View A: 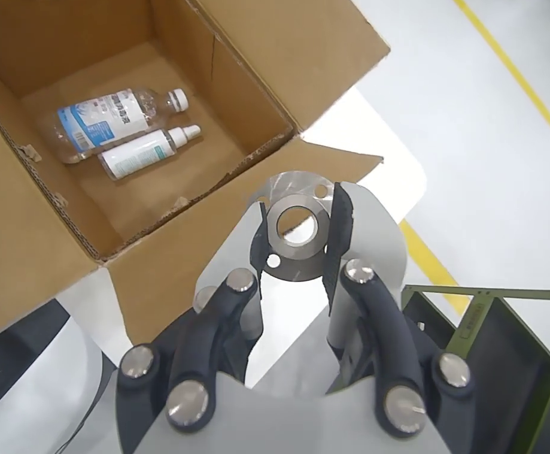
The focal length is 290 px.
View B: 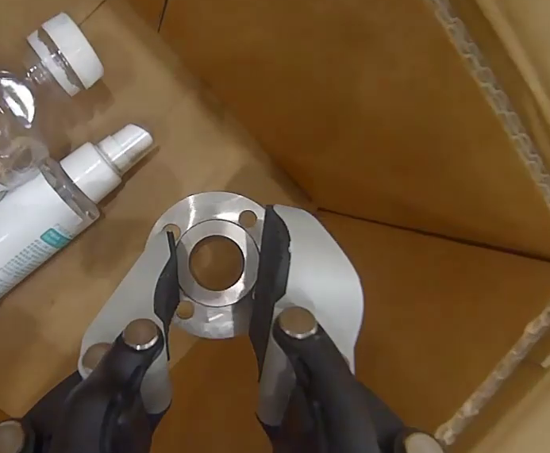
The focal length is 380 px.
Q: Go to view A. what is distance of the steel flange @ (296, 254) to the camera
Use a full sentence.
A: Seen from the camera, the steel flange @ (296, 254) lies at a depth of 13.0 cm.
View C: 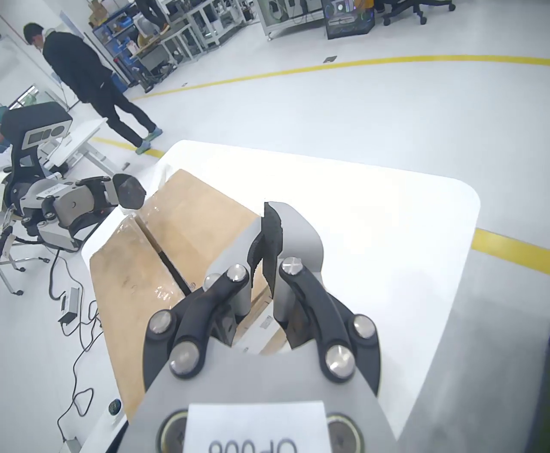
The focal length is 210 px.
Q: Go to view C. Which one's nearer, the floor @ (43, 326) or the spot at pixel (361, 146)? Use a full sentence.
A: Of the two, the floor @ (43, 326) and the spot at pixel (361, 146), the one nearest the camera is the spot at pixel (361, 146).
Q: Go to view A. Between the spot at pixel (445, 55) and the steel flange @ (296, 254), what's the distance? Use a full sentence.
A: The spot at pixel (445, 55) and the steel flange @ (296, 254) are 189.8 cm apart.
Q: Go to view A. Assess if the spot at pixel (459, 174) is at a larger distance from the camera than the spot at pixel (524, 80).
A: No
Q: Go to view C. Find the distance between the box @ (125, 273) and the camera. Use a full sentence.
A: Seen from the camera, the box @ (125, 273) lies at a depth of 30.3 cm.
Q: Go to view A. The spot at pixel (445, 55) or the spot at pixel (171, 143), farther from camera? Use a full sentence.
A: Between the spot at pixel (445, 55) and the spot at pixel (171, 143), the object deeper in the scene is the spot at pixel (445, 55).
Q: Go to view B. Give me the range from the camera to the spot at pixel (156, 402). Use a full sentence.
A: Along the camera's viewing axis, the spot at pixel (156, 402) is 8.1 cm out.
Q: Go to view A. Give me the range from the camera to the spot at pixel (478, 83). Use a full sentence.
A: The spot at pixel (478, 83) has a depth from the camera of 149.2 cm.
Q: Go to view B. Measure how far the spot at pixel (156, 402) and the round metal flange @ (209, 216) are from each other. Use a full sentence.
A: As the crow flies, the spot at pixel (156, 402) to the round metal flange @ (209, 216) is 6.4 cm.
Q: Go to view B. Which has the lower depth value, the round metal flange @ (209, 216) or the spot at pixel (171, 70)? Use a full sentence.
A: Of the round metal flange @ (209, 216) and the spot at pixel (171, 70), the camera is closer to the round metal flange @ (209, 216).
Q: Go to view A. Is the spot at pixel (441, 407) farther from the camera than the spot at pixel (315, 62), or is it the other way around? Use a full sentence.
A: Between the spot at pixel (441, 407) and the spot at pixel (315, 62), the object deeper in the scene is the spot at pixel (315, 62).
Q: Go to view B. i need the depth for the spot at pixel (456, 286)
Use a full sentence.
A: As far as I can tell, the spot at pixel (456, 286) is 14.2 cm from the camera.
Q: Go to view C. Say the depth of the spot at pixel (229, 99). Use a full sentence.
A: Along the camera's viewing axis, the spot at pixel (229, 99) is 238.3 cm out.
